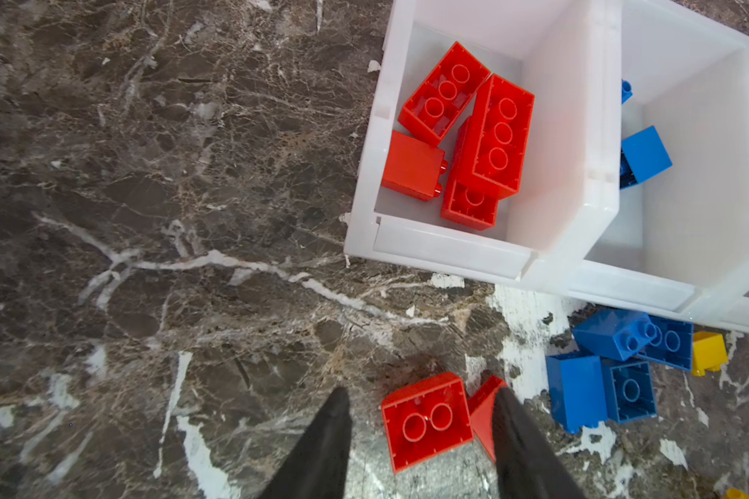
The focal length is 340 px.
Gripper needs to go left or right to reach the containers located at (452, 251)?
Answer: right
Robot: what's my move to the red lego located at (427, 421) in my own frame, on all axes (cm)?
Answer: 0.5 cm right, then 9.7 cm down, then 6.1 cm forward
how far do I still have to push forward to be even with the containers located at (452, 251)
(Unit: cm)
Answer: 10.0 cm
